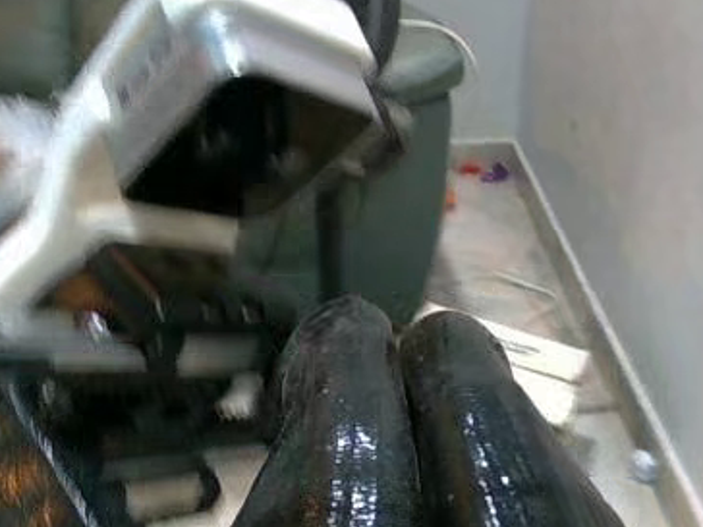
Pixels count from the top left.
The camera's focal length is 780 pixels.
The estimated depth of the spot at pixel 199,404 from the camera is 6.5 inches.
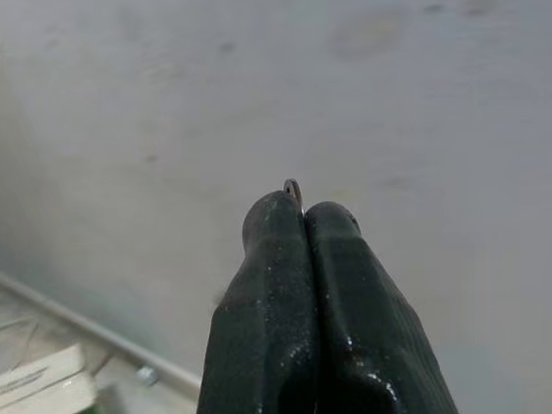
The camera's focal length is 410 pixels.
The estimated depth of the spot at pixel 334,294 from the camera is 2.5 inches.
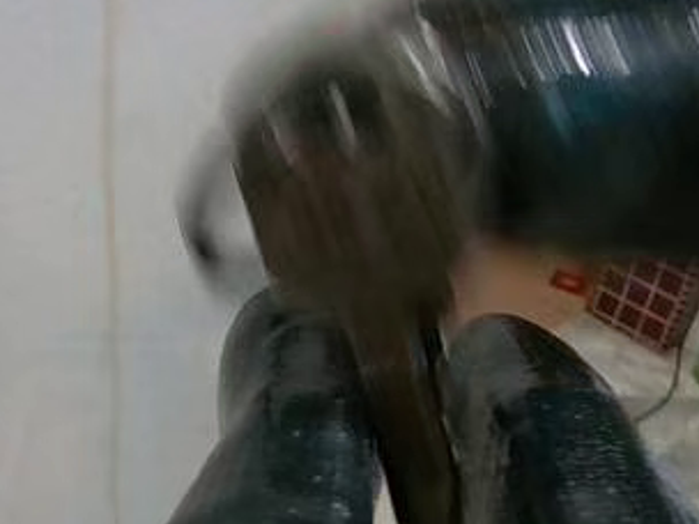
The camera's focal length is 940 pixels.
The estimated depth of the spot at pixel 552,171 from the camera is 3.2 inches.
